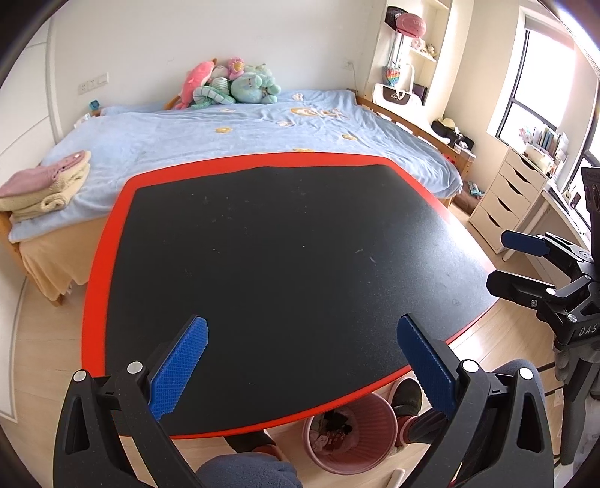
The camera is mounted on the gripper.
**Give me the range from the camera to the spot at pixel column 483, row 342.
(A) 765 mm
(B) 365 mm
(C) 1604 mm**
(A)

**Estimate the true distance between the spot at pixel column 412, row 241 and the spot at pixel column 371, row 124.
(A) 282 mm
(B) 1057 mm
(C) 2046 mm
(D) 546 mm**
(B)

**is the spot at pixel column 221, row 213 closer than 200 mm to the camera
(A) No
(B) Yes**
(A)

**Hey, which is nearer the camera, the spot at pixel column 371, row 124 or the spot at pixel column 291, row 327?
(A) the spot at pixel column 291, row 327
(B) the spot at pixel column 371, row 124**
(A)

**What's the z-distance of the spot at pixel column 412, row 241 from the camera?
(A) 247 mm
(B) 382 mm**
(B)

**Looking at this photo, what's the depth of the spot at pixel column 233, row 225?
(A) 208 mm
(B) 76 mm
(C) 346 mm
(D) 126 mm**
(C)

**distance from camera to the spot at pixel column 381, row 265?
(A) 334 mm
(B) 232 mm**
(A)

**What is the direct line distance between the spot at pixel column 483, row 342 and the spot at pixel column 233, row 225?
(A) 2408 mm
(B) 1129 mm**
(B)

